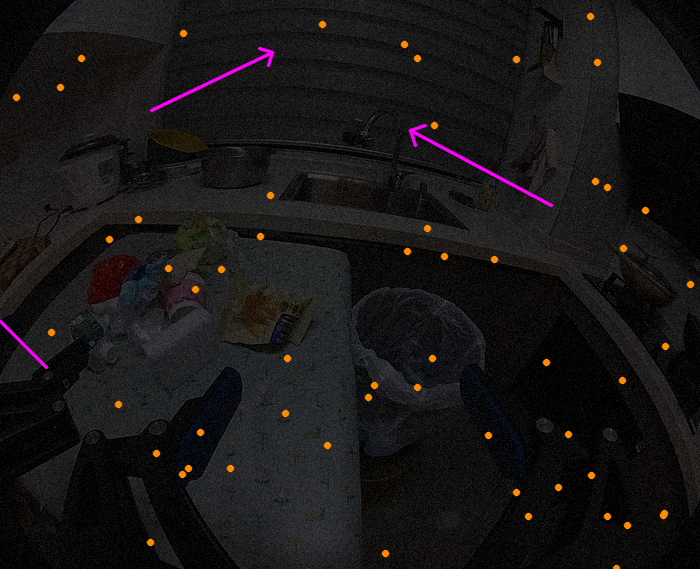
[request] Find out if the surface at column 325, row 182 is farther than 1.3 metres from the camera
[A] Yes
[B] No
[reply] [B]
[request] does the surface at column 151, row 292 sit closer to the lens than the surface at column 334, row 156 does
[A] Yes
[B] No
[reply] [A]
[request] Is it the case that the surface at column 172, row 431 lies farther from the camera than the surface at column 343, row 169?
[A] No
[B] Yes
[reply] [A]
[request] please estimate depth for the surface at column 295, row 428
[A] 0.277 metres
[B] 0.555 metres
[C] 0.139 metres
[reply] [A]
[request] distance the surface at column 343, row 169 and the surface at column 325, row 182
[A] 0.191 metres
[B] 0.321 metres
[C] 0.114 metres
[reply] [C]
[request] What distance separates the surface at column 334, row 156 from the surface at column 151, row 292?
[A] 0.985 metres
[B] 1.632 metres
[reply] [A]
